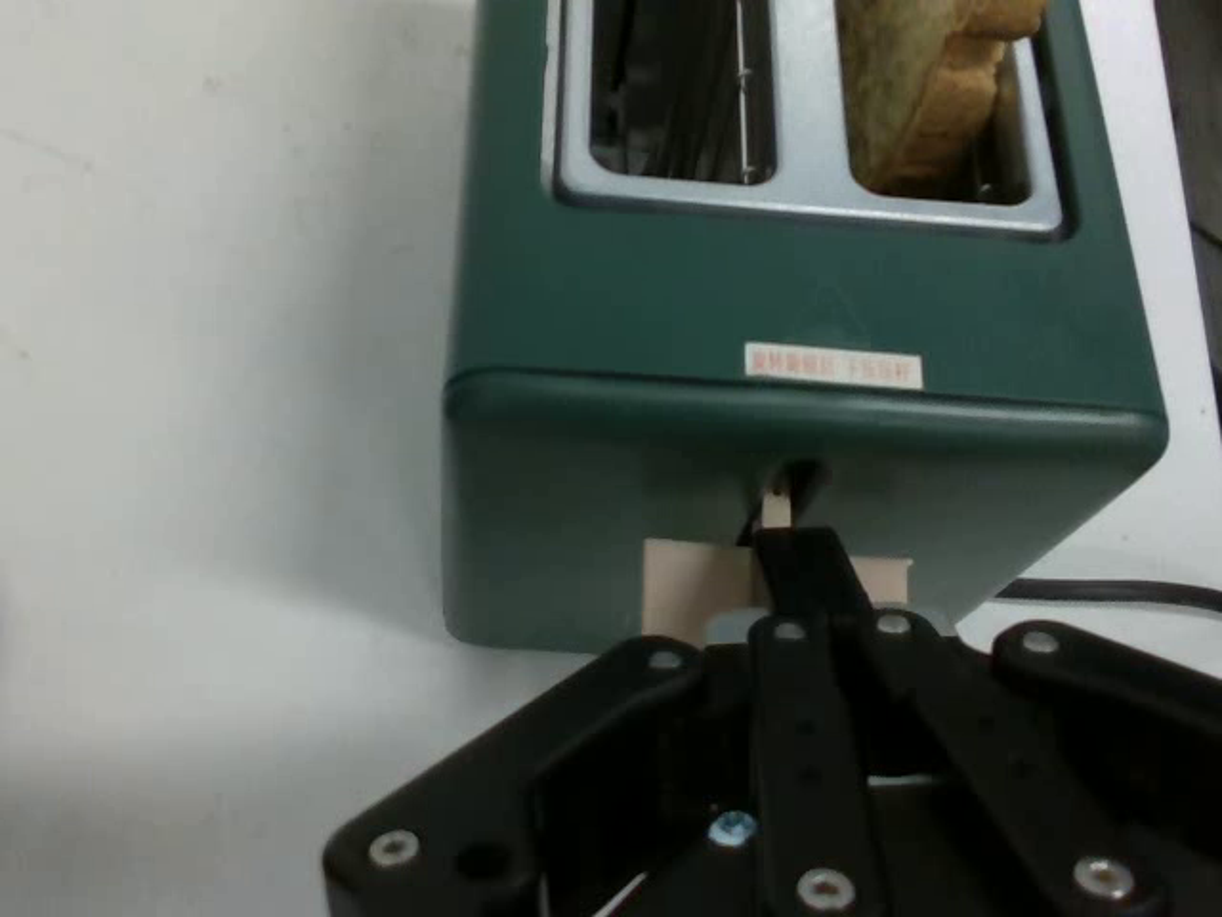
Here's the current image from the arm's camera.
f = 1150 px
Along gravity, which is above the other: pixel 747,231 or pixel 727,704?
It's pixel 727,704.
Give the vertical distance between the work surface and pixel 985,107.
Its height is 5.9 inches.
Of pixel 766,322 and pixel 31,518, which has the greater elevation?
Pixel 766,322 is higher.
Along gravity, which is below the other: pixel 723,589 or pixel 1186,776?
Pixel 723,589 is lower.
